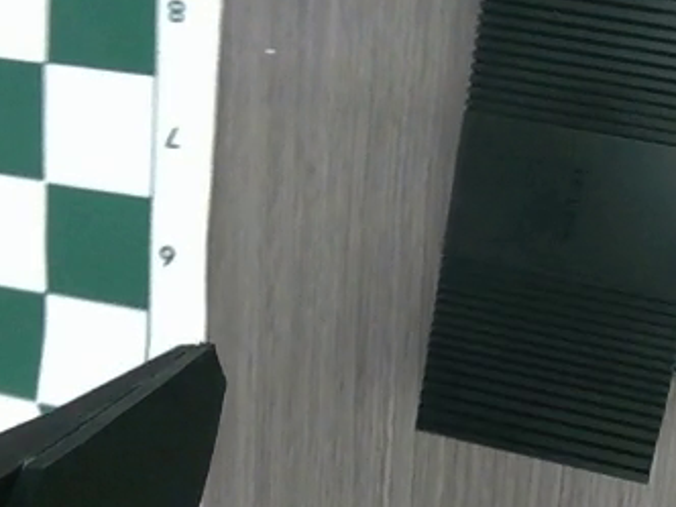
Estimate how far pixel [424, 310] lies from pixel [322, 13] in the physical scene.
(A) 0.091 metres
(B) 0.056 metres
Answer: (A)
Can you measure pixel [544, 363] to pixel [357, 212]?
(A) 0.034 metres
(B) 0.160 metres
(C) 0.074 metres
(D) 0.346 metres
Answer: (C)
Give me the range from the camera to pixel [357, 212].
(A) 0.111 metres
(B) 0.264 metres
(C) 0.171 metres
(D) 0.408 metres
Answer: (B)
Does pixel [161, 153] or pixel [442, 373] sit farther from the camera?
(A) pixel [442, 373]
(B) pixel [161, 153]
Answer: (B)
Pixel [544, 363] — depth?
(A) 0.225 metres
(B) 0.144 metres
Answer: (A)
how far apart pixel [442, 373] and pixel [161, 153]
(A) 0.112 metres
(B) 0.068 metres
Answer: (A)
